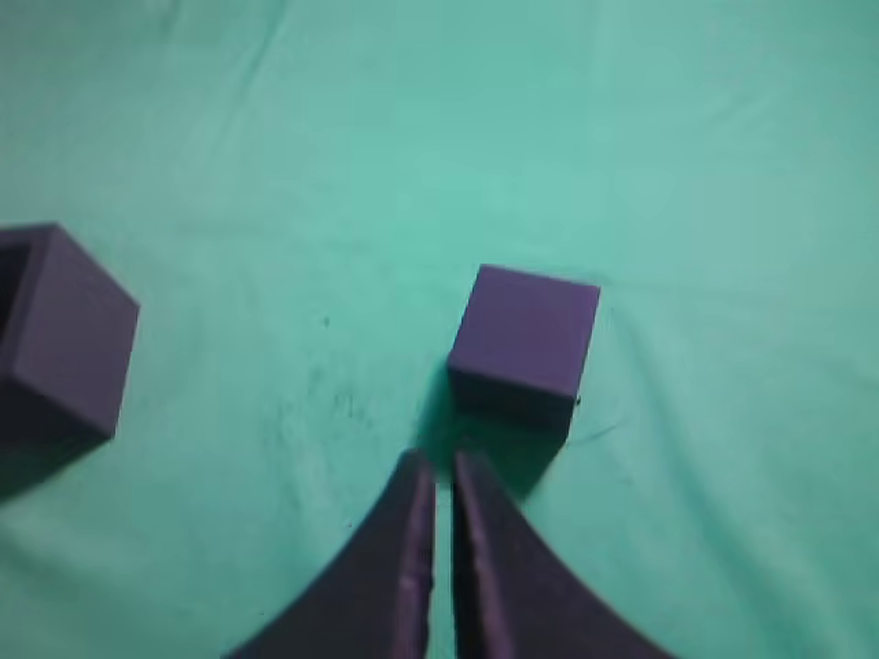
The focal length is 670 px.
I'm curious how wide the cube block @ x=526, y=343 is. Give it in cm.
5.4cm.
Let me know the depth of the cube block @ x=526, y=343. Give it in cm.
28.2cm.
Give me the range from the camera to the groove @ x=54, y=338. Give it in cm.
28.8cm.
